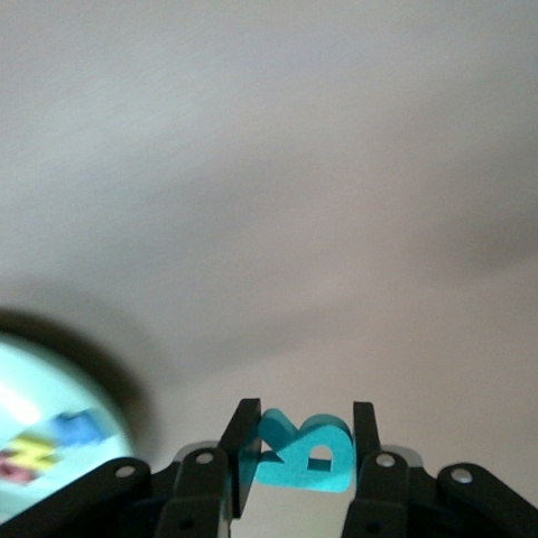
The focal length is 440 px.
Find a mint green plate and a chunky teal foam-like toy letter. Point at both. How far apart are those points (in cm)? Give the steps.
Mint green plate: at (24, 386), depth ≈ 32.3 cm
Chunky teal foam-like toy letter: at (290, 465), depth ≈ 14.6 cm
Difference across the image ≈ 21.9 cm
Depth difference = 32.3 − 14.6 = 17.7 cm
Straight-line distance = √(difference across the image² + depth difference²) = √(21.9² + 17.7²) = 28.2 cm
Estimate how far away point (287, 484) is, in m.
0.149
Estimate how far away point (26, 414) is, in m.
0.337
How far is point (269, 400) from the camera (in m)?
0.318
